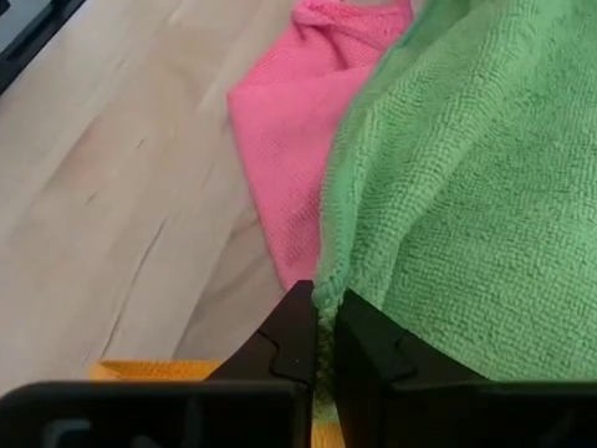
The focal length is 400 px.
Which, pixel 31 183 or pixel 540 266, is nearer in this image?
pixel 540 266

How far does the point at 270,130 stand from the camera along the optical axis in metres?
0.185

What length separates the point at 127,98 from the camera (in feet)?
0.669

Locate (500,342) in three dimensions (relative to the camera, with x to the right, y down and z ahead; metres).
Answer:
(0.063, 0.037, 0.128)

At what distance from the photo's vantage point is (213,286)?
0.159 m

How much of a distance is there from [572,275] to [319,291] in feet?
0.316

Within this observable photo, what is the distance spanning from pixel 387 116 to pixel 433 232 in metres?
0.044

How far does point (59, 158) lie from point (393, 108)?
6.06 inches

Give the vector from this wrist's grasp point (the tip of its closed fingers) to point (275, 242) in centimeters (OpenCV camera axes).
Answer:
(-1.6, -1.2, 5.2)

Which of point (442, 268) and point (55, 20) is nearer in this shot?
point (442, 268)

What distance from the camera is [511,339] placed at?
12.8 centimetres

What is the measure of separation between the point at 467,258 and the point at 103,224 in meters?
0.146

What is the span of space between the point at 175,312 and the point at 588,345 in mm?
141

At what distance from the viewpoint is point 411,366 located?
6.3cm

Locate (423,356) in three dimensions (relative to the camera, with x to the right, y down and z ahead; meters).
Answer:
(0.020, 0.022, 0.066)

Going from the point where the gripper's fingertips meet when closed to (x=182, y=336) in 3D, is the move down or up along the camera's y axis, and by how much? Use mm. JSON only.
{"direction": "down", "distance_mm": 23}

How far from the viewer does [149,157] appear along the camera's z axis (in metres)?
0.187

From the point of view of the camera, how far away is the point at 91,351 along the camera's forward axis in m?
0.148

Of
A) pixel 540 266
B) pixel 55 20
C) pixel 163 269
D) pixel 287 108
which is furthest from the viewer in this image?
pixel 55 20

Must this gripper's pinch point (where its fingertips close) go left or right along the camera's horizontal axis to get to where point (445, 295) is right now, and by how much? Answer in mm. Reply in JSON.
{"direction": "right", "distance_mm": 42}

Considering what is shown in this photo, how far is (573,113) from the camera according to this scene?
6.52 inches

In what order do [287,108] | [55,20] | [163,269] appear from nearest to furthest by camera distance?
1. [163,269]
2. [287,108]
3. [55,20]

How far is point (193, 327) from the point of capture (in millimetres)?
152

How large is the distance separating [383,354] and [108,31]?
0.791 feet

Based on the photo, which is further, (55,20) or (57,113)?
(55,20)

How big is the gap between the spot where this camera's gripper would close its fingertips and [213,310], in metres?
0.062

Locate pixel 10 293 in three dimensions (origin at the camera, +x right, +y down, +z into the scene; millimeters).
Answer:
(-116, 28, 158)
